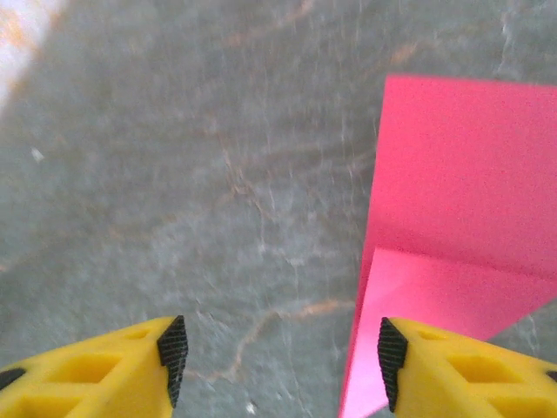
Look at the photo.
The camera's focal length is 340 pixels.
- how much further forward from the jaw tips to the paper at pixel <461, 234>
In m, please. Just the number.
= 0.076
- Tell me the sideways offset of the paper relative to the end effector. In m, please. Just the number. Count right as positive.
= +0.089
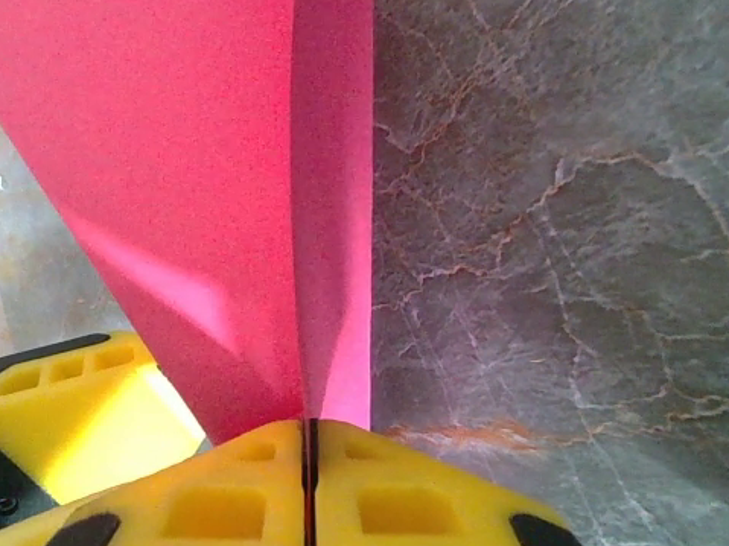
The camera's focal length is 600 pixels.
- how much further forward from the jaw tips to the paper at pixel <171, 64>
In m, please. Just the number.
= 0.044
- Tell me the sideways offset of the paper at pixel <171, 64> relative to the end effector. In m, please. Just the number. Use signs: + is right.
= -0.027
